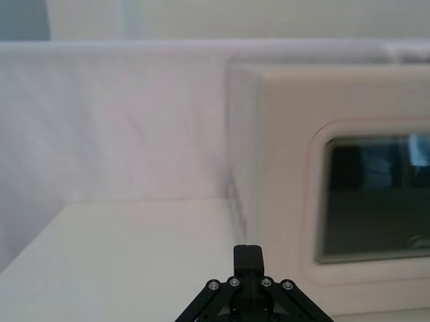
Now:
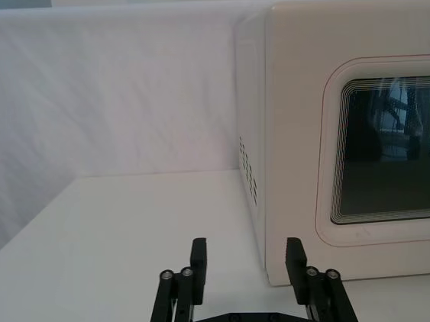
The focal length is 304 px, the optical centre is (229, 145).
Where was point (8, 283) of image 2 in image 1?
[2, 318]
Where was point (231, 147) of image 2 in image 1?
[222, 176]
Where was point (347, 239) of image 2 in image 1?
[331, 277]
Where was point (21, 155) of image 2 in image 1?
[14, 181]
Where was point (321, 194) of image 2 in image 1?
[306, 237]
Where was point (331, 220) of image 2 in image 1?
[316, 259]
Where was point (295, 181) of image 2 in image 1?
[283, 226]
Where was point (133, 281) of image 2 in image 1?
[127, 314]
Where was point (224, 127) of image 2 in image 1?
[215, 157]
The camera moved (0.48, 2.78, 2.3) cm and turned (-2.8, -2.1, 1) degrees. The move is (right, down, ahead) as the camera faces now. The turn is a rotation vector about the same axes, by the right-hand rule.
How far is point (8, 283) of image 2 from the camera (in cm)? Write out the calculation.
In image 1: (2, 318)
Lens distortion: small
With the camera's turn undone = (2, 318) rotated by (2.8, 2.1, -1) degrees = (27, 298)
Parallax in x = 27 − 8 = 19 px
Pixels from centre = 27 − 229 = -202 px
Depth = (focal length × move right − pixels from centre × move ahead) ÷ parallax = (304 × 0.48 − (-202) × 2.3) ÷ 19 = (145.92 − (-464.6)) ÷ 19 = 610.52 ÷ 19 = 32.1 cm
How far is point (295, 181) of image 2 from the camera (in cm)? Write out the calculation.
In image 1: (283, 226)
Lens distortion: small
With the camera's turn undone = (283, 226) rotated by (2.8, 2.1, -1) degrees = (295, 210)
Parallax in y = 210 − 181 = 29 px
Pixels from centre = 210 − 145 = 65 px
Depth = (focal length × move down − pixels from centre × move ahead) ÷ parallax = (304 × 2.78 − 65 × 2.3) ÷ 29 = (845.12 − 149.5) ÷ 29 = 695.62 ÷ 29 = 24.0 cm
